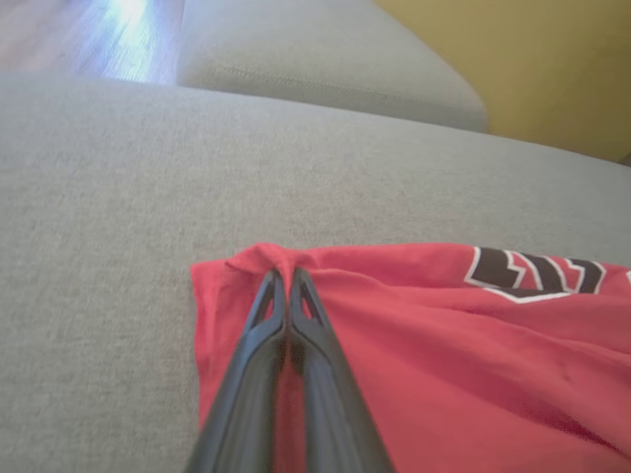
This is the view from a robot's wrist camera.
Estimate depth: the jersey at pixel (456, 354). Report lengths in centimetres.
It's 13.7 cm away.
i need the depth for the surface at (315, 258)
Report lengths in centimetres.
The depth is 15.9 cm.
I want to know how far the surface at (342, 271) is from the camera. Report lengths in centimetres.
The surface at (342, 271) sits about 14.8 cm away.
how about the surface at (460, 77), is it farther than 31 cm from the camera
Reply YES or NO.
YES
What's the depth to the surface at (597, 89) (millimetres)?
Maybe 571 mm.
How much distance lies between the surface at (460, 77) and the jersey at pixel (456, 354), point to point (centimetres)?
Straight line: 73.6 cm.
